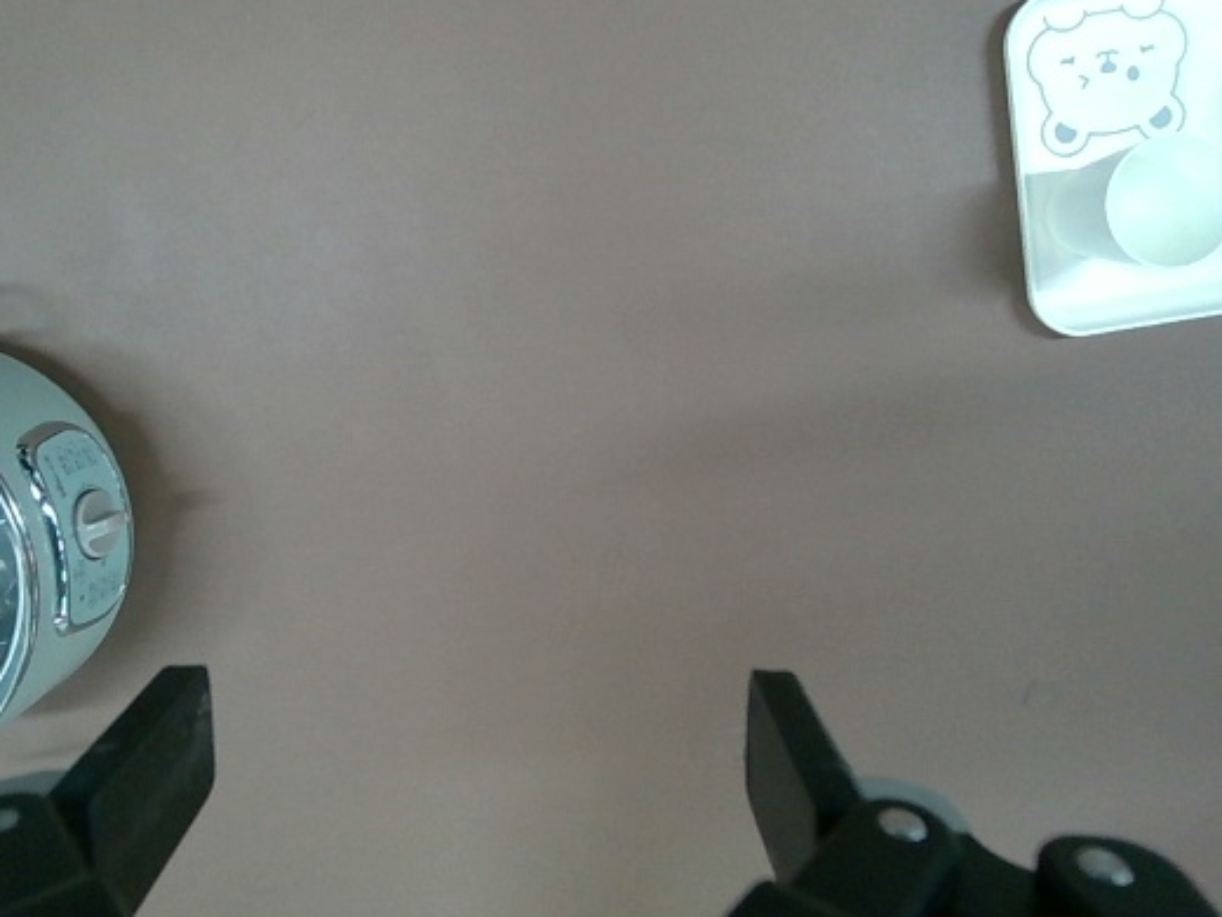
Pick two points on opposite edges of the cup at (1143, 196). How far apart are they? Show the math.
Real span ≈ 6.9 cm
Edges: (1143, 144), (1143, 264)
Span in pixels = 264 - 144 = 120 px
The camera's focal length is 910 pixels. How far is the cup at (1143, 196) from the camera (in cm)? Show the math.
Depth = focal length * real span / span in pixels = 910 * 6.9 / 120 = 52.3 cm
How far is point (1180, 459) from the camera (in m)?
0.61
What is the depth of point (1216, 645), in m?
0.62
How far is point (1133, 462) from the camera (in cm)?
61.2
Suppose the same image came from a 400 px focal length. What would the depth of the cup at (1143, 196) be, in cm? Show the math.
Depth = focal length * real span / span in pixels = 400 * 6.9 / 120 = 23.0 cm
